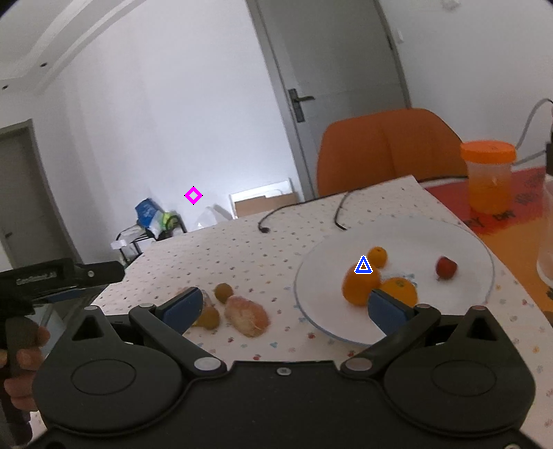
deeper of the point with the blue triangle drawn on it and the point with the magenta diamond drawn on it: The point with the magenta diamond drawn on it.
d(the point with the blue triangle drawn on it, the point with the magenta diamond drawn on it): 184.4 cm.
